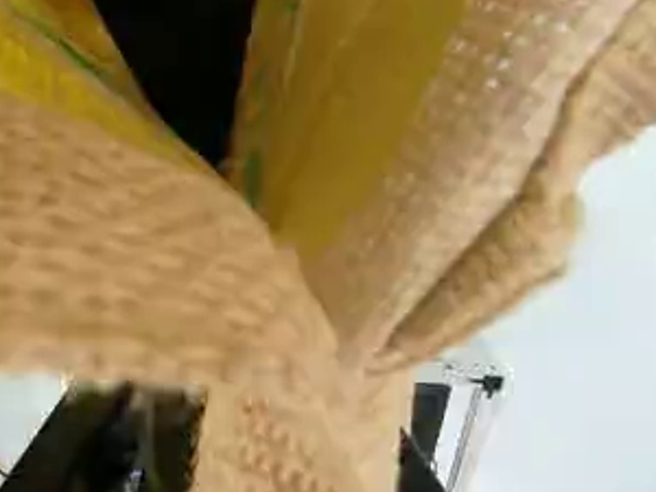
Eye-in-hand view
Which is the more distant of pixel 130,410 and pixel 68,484? The farther one is pixel 130,410.
Give me the depth of pixel 44,479. The depth is 0.101 m.
Next, the distance between pixel 619,178 and pixel 44,479. Just about 1.316 m.
What depth would a depth sensor at the camera report for pixel 394,479? It's 0.115 m away.
Please report the distance between the lens and pixel 628,444. I'd estimate 1.502 m.
Pixel 619,178 is how far from the camera? The camera is 1.226 m from pixel 619,178.
From the camera, how far is pixel 471,436? Pixel 471,436 sits about 0.773 m away.
Give an estimate of the distance between pixel 394,479 and pixel 68,484. They're about 0.064 m apart.
